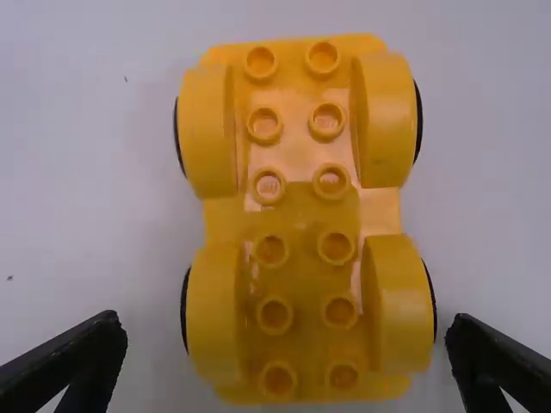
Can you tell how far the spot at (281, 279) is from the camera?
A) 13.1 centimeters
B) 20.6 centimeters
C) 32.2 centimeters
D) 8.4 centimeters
D) 8.4 centimeters
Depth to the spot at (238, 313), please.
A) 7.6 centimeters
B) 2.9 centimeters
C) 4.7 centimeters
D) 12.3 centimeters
A) 7.6 centimeters
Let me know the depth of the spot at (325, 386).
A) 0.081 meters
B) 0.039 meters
A) 0.081 meters
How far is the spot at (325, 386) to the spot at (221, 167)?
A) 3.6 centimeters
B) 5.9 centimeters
B) 5.9 centimeters
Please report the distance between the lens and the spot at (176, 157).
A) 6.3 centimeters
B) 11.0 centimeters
B) 11.0 centimeters
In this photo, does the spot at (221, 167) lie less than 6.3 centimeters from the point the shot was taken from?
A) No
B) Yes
A) No
